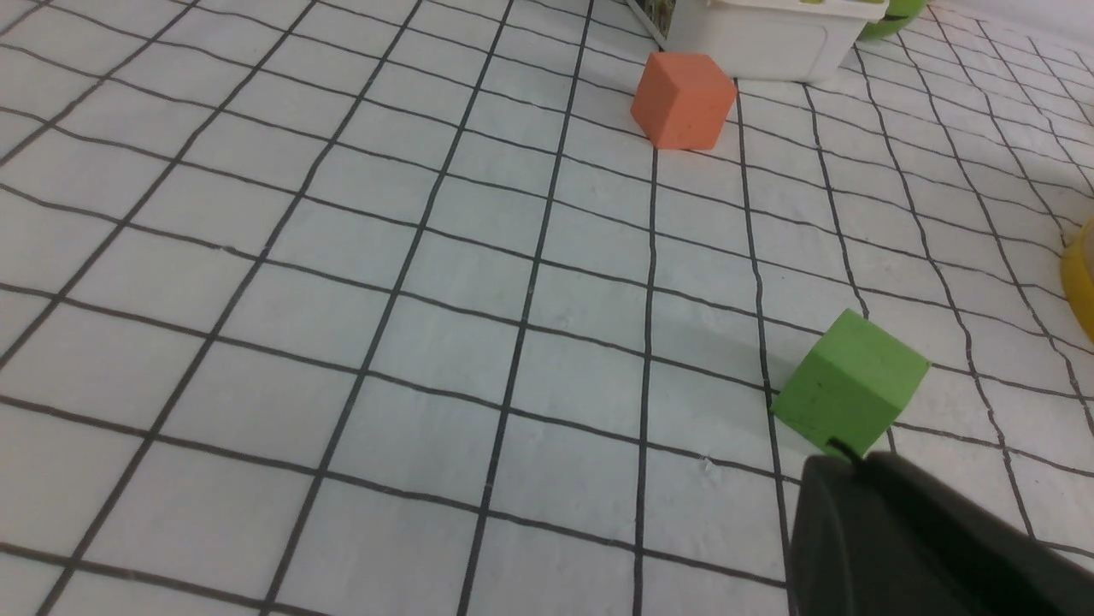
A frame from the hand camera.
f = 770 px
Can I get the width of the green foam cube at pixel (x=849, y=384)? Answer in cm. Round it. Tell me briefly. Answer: The green foam cube at pixel (x=849, y=384) has a width of 4 cm.
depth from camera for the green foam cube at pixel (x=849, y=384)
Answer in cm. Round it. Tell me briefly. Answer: The distance from the camera to the green foam cube at pixel (x=849, y=384) is 26 cm.
